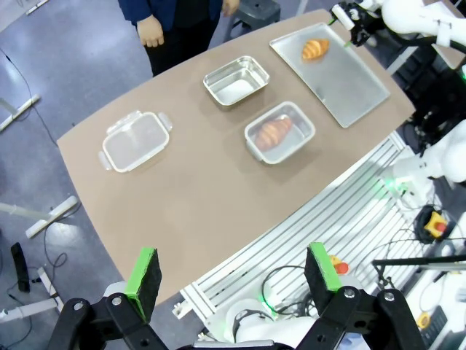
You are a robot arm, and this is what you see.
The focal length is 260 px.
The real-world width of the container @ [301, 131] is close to 14.0 centimetres.
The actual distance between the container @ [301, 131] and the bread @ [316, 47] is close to 34.0 centimetres.
